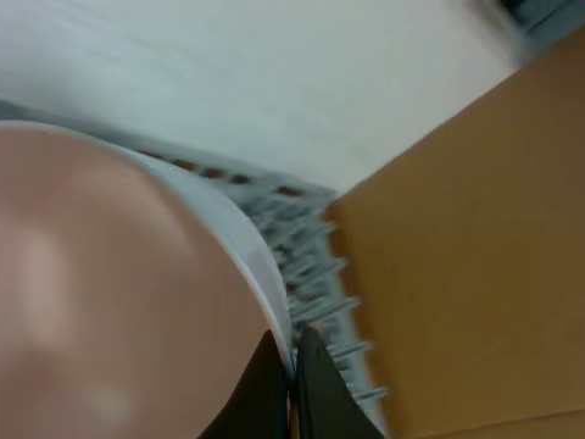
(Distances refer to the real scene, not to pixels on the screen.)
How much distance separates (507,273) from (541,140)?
0.17 meters

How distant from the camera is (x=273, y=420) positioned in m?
0.06

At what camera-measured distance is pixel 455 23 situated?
46.3 centimetres

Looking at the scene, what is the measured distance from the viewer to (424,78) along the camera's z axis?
20.65 inches

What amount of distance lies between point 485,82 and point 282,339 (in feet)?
1.91

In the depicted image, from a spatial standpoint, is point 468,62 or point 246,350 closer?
point 246,350

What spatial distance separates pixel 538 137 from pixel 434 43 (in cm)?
18.0

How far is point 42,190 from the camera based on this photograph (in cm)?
11.3

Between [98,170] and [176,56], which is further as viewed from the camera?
[176,56]

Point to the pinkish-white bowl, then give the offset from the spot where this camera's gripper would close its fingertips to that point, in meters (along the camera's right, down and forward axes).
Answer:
(55, 281), offset (-0.074, -0.015, 0.030)

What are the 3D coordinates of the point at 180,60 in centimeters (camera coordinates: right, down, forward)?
(-11.8, -16.8, 41.2)

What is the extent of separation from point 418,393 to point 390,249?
0.720 ft

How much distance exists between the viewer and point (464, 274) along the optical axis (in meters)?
0.56

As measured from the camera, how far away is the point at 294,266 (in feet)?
1.85

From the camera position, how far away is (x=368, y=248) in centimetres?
69.1

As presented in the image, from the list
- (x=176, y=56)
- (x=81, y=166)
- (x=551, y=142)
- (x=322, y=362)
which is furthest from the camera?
(x=551, y=142)

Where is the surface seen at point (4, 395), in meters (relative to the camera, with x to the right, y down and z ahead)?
(-0.096, 0.058, 0.128)

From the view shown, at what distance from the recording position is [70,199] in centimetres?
11.6
